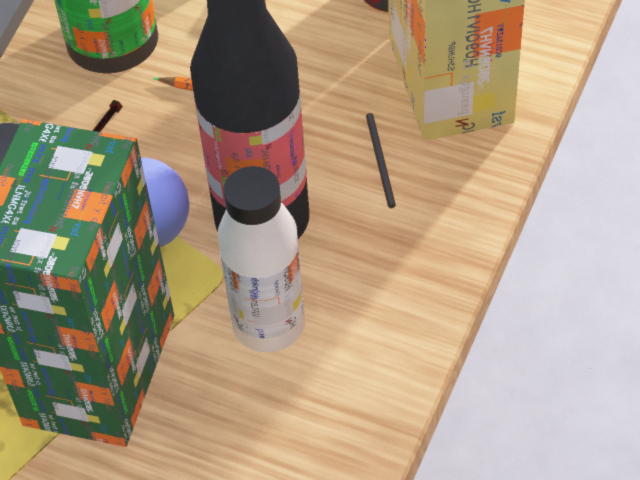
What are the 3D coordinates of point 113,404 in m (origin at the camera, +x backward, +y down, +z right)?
(-0.850, 0.089, -0.112)

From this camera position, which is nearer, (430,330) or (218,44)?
(218,44)

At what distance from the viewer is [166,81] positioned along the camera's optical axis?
1049 millimetres

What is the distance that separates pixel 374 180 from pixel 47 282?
0.962 ft

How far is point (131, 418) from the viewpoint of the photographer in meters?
0.887

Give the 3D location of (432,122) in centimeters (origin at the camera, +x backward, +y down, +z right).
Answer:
(-100.2, -7.5, 7.2)

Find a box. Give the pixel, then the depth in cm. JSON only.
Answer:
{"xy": [79, 281], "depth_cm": 75.9}

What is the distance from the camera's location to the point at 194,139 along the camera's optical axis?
1.025m

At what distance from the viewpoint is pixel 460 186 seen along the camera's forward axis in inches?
39.06

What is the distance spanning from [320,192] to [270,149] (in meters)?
0.109

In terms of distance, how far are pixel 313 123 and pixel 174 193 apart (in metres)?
0.132

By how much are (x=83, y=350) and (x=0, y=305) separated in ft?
0.160

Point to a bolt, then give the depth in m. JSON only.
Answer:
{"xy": [108, 115], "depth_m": 1.033}

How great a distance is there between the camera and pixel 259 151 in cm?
88.9

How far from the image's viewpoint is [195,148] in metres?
1.020

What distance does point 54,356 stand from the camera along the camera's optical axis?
823 mm

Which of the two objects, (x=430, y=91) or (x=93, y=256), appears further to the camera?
(x=430, y=91)

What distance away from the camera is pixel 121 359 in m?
0.849

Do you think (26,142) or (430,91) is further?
(430,91)
